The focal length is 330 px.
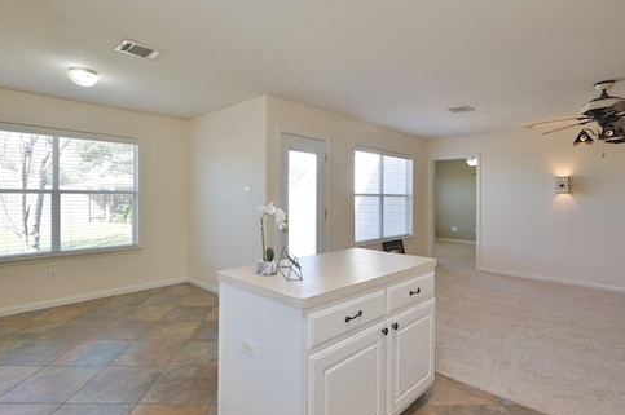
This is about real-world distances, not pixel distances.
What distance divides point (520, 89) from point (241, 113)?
3.22 m

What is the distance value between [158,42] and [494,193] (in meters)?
5.82

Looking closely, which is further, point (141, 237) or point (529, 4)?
point (141, 237)

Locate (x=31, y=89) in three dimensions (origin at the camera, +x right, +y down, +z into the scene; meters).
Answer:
(-3.16, -1.33, 3.62)

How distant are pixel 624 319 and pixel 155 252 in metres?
5.85

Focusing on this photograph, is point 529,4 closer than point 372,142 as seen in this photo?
Yes

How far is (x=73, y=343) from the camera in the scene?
9.86ft

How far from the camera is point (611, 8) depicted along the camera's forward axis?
2.11m

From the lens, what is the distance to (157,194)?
190 inches

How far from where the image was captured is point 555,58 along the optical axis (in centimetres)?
285

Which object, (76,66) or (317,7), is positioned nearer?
(317,7)

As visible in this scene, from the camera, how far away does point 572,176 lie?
17.4 feet

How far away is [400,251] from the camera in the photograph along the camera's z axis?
5985 millimetres

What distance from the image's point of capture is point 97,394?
2.25 metres

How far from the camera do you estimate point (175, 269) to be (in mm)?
5043

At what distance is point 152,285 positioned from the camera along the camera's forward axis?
15.7 feet

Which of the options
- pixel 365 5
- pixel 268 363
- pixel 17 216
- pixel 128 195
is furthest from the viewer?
pixel 128 195

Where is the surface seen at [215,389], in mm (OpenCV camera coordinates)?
(-682, 1270, 2333)

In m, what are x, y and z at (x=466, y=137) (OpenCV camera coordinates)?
(2.92, -1.34, 6.36)

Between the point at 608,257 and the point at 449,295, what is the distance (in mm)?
2521

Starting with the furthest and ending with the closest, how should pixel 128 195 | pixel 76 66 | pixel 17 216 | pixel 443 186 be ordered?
pixel 443 186 → pixel 128 195 → pixel 17 216 → pixel 76 66

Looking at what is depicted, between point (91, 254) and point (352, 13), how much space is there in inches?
166

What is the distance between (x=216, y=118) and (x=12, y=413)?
11.8 ft
